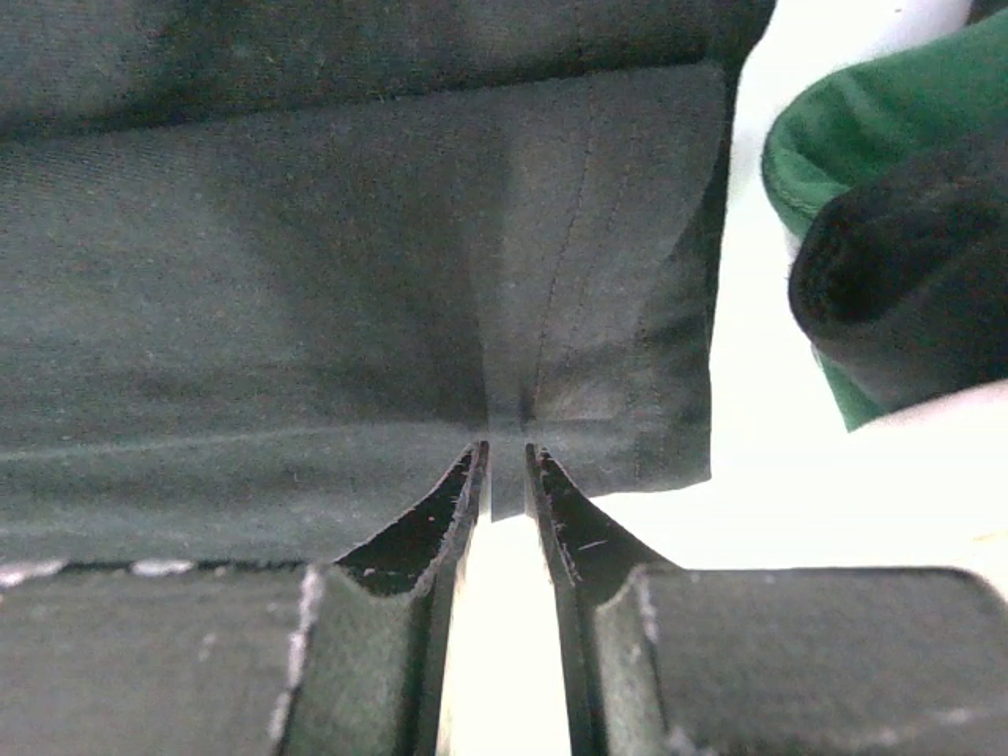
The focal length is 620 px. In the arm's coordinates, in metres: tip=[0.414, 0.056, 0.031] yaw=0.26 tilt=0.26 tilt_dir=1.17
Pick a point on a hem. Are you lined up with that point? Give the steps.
Hem: pixel (591, 315)
Going straight down, the gripper lands at: (502, 433)
Gap right in the picture ≈ 0.019 m
Gap up in the picture ≈ 0.034 m
Picture right, in the arm's axes = (cos(yaw), sin(yaw)) = (cos(0.26), sin(0.26)) = (0.966, 0.257)
Picture up, in the arm's axes = (-sin(yaw), cos(yaw)) = (-0.257, 0.966)
Move = gap right × picture right + gap up × picture up = 0.019 × (0.966, 0.257) + 0.034 × (-0.257, 0.966) = (0.010, 0.038) m
Goal = tip + move = (0.414, 0.056) + (0.010, 0.038) = (0.424, 0.094) m
Distance to move = √(0.010² + 0.038²) = 0.039 m
Lined up (within 0.02 m)? 0.039 ≥ 0.02, so no
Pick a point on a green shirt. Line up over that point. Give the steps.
Green shirt: pixel (851, 142)
Going straight down, the gripper lands at: (502, 433)
Gap right in the picture ≈ 0.060 m
Gap up in the picture ≈ 0.073 m
Picture right, in the arm's axes = (cos(yaw), sin(yaw)) = (cos(0.26), sin(0.26)) = (0.966, 0.257)
Picture up, in the arm's axes = (-sin(yaw), cos(yaw)) = (-0.257, 0.966)
Move = gap right × picture right + gap up × picture up = 0.060 × (0.966, 0.257) + 0.073 × (-0.257, 0.966) = (0.039, 0.086) m
Goal = tip + move = (0.414, 0.056) + (0.039, 0.086) = (0.453, 0.142) m
Distance to move = √(0.039² + 0.086²) = 0.094 m
Lined up already (within 0.02 m)? 0.094 ≥ 0.02, so no
